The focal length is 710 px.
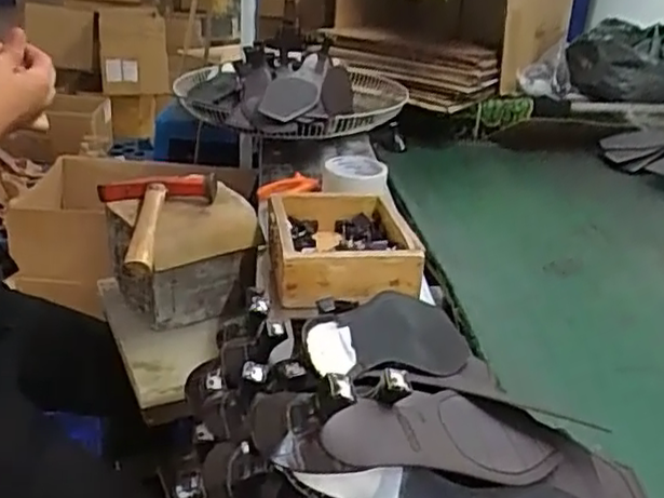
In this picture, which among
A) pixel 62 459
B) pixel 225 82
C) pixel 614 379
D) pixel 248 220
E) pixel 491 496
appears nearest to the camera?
pixel 491 496

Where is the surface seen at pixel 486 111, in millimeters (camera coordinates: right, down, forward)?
(350, -311, 1632)

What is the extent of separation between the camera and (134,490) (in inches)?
33.09

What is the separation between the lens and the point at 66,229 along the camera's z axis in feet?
4.42

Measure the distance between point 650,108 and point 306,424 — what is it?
152.5cm

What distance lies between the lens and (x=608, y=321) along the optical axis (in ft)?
2.65

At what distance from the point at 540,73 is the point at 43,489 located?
1399 millimetres

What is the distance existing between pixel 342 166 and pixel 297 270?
33.5cm

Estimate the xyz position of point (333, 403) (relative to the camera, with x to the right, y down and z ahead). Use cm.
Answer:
(0.0, 8.0, 36.9)

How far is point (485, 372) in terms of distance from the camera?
669mm

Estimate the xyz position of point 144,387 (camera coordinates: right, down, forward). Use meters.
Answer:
(-0.217, 0.160, 0.813)

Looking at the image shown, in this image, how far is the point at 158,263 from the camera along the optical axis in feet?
2.72

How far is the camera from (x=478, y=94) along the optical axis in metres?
1.60

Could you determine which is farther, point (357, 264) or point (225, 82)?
point (225, 82)

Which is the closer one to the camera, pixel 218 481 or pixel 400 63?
pixel 218 481

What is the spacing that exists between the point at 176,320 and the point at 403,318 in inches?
16.69

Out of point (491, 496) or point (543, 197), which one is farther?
point (543, 197)

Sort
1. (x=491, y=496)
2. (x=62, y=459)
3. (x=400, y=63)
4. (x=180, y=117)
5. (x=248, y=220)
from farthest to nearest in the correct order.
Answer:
1. (x=180, y=117)
2. (x=400, y=63)
3. (x=248, y=220)
4. (x=62, y=459)
5. (x=491, y=496)

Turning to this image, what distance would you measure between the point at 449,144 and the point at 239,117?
25.68 inches

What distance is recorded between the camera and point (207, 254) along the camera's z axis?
86.0 cm

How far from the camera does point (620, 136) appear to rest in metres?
1.58

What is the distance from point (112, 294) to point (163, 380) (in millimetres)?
254

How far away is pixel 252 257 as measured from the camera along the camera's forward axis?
91.8 cm
